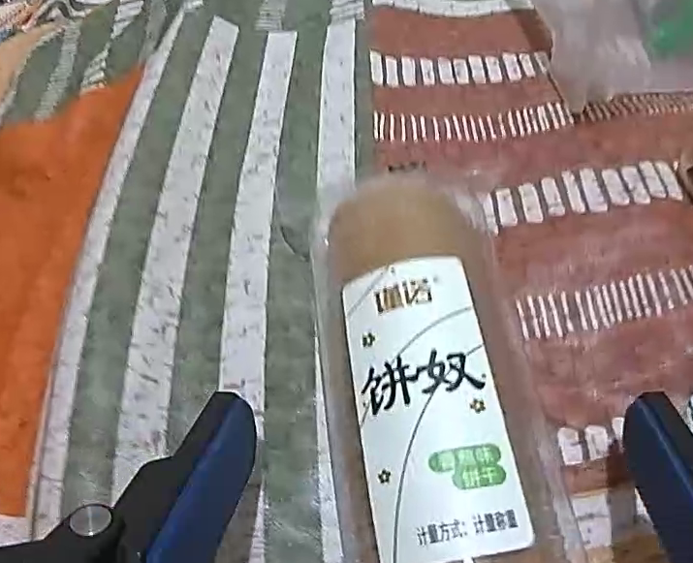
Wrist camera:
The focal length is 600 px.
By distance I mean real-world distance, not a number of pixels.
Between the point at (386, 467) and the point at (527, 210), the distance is 9.6 centimeters.
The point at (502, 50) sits 21.3 centimeters from the camera.
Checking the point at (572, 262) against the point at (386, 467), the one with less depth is the point at (386, 467).
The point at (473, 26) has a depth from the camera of 22.4 centimeters.
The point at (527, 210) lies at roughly 16.4 centimeters from the camera.
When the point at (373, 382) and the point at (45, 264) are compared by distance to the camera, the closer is the point at (373, 382).
